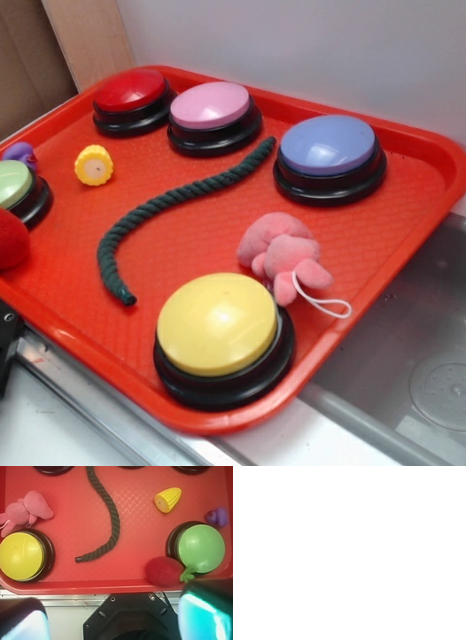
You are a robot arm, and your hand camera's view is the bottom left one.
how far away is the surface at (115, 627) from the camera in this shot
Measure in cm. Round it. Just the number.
23
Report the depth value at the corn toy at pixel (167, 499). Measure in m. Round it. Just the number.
0.25
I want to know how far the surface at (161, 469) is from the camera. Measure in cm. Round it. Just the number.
28
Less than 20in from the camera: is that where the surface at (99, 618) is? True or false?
True.
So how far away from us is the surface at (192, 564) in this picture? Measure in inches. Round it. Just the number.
10
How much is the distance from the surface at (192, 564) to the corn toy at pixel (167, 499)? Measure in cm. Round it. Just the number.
10
